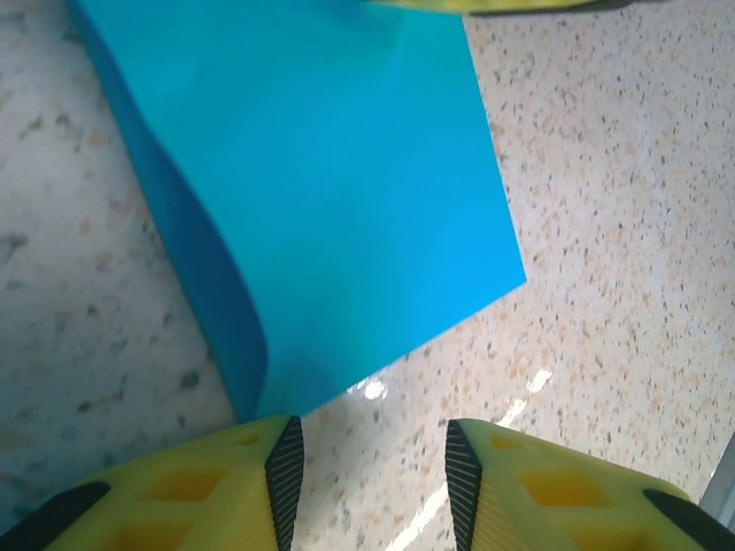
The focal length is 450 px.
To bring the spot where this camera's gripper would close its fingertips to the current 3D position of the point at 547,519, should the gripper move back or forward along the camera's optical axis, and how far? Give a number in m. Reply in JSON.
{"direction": "back", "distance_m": 0.038}

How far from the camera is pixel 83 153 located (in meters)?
0.075

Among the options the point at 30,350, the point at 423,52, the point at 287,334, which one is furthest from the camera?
the point at 423,52

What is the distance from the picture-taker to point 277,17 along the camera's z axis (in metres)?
0.094

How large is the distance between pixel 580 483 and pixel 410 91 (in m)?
0.095

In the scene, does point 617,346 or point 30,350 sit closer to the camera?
point 30,350

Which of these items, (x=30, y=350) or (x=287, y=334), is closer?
(x=30, y=350)

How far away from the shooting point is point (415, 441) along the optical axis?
0.115m

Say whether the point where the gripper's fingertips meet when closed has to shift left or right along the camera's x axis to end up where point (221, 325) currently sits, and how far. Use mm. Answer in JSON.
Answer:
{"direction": "left", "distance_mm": 30}

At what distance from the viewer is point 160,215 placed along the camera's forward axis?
0.268 feet

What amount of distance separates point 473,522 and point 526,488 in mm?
15

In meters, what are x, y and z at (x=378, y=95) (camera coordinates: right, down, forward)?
(0.003, -0.044, 0.109)

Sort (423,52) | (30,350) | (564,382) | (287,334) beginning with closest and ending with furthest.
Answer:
(30,350)
(287,334)
(423,52)
(564,382)

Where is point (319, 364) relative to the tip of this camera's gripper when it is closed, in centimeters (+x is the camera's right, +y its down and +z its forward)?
(-1.2, -1.4, 0.7)

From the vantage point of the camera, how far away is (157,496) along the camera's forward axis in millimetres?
64

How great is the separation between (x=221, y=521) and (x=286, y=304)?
1.88 inches

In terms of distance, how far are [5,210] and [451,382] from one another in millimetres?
103

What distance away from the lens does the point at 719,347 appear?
223 millimetres

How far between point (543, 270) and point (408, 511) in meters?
0.083

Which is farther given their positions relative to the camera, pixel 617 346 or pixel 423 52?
pixel 617 346

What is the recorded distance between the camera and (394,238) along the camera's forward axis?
112 mm

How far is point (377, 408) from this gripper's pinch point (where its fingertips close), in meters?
0.015

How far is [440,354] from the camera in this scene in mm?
119

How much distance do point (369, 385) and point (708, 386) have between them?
0.653 feet

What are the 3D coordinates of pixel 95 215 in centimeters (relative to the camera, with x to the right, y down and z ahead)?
(-4.7, -1.0, 7.6)

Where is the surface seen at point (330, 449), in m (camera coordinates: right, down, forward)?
(-0.008, 0.040, 0.101)

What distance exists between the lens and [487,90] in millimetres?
130
